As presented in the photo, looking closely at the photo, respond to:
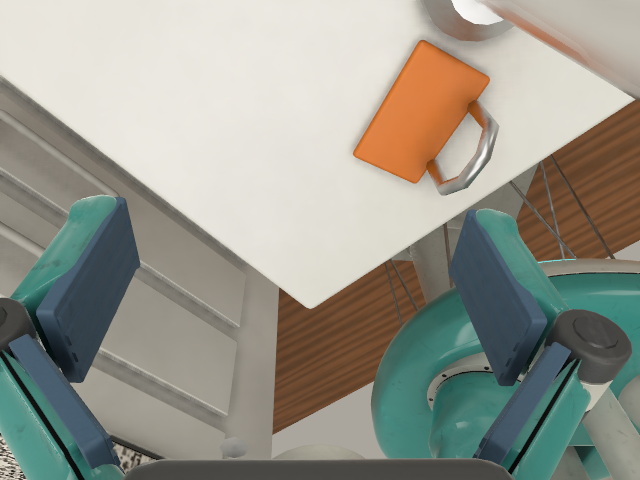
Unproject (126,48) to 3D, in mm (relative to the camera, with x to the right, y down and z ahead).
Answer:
(-148, -147, 347)

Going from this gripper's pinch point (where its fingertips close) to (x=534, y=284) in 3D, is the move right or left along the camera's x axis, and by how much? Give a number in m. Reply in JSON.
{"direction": "right", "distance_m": 0.056}

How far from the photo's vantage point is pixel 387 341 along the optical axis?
1866mm

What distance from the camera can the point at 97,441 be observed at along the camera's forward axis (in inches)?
2.78

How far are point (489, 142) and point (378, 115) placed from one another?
9.4 centimetres

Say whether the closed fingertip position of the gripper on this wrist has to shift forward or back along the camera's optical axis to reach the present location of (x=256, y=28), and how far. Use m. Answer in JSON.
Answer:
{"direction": "forward", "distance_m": 0.206}

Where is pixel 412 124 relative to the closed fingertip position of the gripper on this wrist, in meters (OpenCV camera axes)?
(0.085, -0.097, 0.249)

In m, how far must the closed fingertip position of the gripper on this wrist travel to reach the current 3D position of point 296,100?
0.267

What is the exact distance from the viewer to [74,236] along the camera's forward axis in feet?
0.356

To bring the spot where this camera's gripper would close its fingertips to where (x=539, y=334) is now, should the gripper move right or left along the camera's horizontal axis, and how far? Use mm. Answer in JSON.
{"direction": "right", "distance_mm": 55}

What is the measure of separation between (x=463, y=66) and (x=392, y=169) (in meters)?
0.102

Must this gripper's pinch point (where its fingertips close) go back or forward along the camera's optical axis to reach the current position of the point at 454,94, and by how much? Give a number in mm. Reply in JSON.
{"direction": "forward", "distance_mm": 235}

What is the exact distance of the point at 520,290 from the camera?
10.5 cm

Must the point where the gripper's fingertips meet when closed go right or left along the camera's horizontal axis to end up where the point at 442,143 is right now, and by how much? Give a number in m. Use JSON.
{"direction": "right", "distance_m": 0.114}

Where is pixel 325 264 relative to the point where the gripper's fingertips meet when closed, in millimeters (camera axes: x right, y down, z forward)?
(12, 28, 351)

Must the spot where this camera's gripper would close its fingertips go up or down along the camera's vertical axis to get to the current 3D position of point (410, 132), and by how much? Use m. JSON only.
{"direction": "up", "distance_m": 0.091}

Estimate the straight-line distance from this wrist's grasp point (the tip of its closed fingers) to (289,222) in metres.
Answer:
0.317

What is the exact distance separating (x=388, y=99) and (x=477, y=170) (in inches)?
3.69

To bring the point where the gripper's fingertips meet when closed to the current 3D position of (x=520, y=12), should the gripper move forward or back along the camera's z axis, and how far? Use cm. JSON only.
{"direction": "forward", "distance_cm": 9.4}

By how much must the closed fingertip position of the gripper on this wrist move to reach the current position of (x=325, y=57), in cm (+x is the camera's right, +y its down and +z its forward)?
(1.1, -14.3, 22.1)
